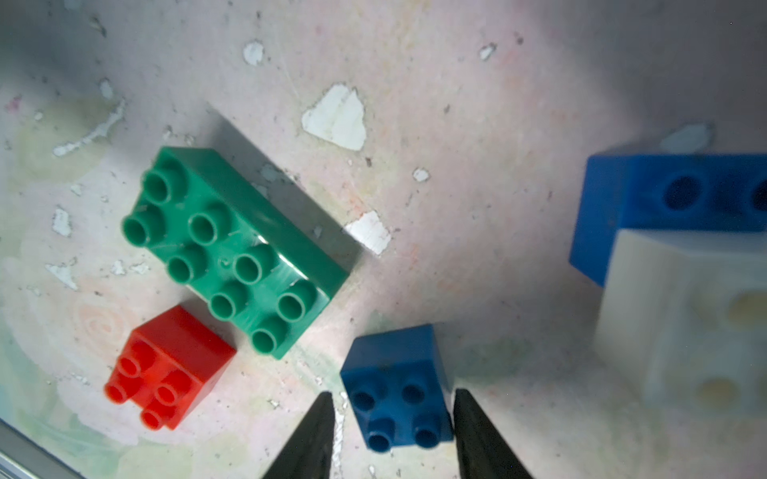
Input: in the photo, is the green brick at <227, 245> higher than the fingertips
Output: yes
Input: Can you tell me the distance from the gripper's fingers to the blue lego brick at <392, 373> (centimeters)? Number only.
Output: 1.7
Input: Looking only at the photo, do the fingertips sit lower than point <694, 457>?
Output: no
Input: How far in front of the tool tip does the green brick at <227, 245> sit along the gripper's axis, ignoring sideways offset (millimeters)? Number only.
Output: 13
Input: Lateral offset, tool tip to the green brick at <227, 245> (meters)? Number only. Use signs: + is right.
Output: -0.050
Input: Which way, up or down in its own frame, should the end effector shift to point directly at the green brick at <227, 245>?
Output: up
